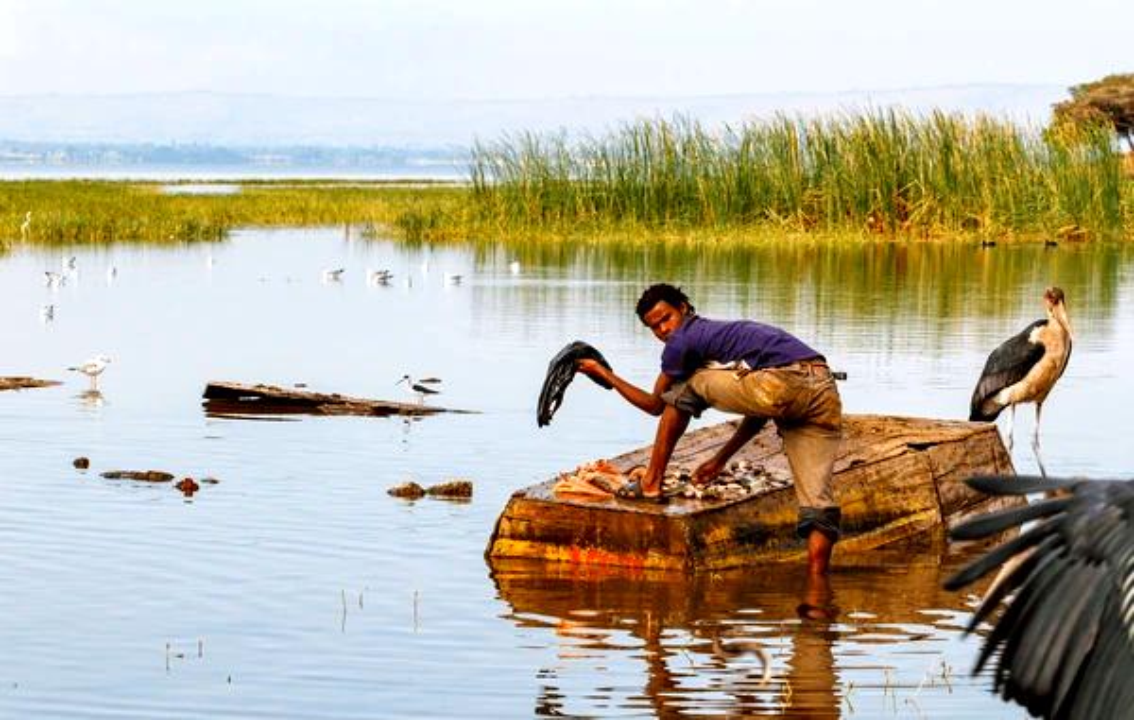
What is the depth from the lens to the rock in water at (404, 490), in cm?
1507.4
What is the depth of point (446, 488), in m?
15.188
